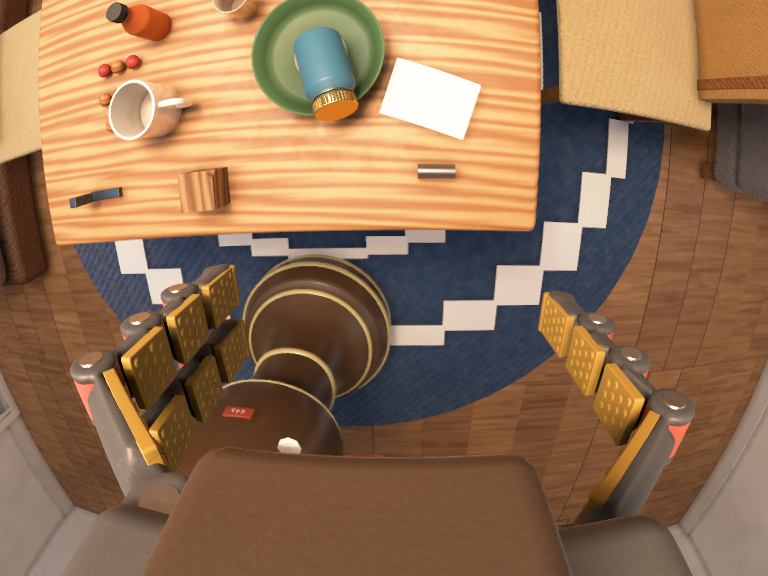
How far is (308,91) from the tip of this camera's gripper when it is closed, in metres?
0.403

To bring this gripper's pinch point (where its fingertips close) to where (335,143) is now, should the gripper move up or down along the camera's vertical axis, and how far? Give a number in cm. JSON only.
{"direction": "up", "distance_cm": 22.6}

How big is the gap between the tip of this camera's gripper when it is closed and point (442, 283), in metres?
1.274

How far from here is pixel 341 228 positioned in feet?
2.017

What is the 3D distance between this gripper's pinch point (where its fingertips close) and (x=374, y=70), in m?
0.447

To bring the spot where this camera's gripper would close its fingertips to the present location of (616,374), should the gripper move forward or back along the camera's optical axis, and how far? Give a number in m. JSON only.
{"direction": "back", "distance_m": 0.067}

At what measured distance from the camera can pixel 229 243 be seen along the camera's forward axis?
138.1cm

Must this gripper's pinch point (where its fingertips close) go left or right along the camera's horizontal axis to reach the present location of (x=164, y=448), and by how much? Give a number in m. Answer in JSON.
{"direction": "left", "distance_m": 0.071}

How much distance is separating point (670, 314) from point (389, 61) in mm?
1640

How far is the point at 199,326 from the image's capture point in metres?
0.131

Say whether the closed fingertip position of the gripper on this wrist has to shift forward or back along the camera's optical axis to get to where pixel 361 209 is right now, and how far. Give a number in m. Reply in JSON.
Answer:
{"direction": "forward", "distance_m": 0.432}

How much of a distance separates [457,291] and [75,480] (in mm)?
3061

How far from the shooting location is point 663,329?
1.475m

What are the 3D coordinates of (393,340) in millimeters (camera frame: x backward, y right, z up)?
(-1506, 36, -201)

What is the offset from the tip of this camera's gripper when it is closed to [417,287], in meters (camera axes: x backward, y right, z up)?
(-1.265, 0.119, 0.012)

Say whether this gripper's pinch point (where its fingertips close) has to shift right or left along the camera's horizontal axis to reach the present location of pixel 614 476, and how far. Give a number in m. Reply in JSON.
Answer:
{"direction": "right", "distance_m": 0.046}

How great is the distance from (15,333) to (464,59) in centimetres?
265.1

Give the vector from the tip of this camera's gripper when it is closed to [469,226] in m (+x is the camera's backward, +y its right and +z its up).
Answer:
(-0.437, 0.131, 0.106)

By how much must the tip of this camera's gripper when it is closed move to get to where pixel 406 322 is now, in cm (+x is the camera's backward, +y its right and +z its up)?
(-131.9, 8.2, -12.0)

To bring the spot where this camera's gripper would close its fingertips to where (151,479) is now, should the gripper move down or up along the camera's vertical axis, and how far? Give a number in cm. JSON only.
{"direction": "down", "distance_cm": 2.2}
